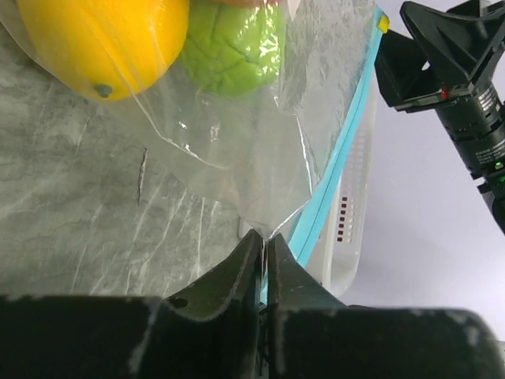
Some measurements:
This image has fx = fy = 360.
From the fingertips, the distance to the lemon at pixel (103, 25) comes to 9.9 centimeters.
